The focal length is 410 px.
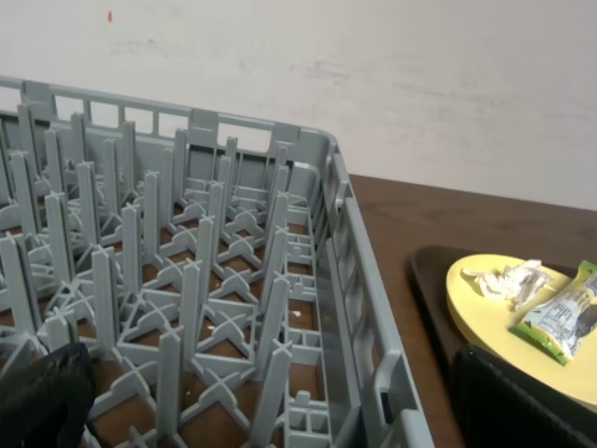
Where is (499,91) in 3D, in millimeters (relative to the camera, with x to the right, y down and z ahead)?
(278, -185, 582)

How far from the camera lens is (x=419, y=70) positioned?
558 mm

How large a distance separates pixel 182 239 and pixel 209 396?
0.172 m

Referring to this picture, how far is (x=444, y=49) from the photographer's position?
0.547 meters

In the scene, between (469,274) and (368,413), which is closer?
(368,413)

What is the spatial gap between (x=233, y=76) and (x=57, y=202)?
34.1 centimetres

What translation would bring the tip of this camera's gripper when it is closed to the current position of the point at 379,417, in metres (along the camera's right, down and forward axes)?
(0.047, 0.058, 0.100)

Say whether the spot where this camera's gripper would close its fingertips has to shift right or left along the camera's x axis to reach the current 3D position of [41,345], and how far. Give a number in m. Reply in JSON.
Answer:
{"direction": "left", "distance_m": 0.160}

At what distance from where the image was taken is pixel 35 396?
7.2cm

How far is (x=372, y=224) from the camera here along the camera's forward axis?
50.4cm

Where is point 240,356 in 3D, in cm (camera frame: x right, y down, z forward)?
(-4.2, 9.6, 28.9)

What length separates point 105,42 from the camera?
1.654 feet

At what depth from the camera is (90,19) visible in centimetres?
48.8

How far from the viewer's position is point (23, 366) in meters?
0.243

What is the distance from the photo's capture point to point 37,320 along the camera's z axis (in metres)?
0.255

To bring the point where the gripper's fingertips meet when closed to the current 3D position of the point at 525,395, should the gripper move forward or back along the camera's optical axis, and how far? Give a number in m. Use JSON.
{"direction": "back", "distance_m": 0.022}

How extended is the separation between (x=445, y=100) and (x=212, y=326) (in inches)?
18.23

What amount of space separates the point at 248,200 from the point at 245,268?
11.5 cm

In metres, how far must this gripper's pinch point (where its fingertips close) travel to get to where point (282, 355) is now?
0.101

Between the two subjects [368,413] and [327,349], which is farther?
[327,349]

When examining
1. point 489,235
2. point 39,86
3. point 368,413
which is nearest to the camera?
point 368,413

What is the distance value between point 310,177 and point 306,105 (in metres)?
0.146

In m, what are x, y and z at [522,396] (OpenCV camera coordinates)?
(0.039, 0.030, 0.073)

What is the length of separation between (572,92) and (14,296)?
70.3 centimetres

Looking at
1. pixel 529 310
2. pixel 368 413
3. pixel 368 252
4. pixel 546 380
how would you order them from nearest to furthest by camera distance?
pixel 368 413, pixel 368 252, pixel 546 380, pixel 529 310

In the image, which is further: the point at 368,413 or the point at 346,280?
the point at 346,280

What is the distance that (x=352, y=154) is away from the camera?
2.012ft
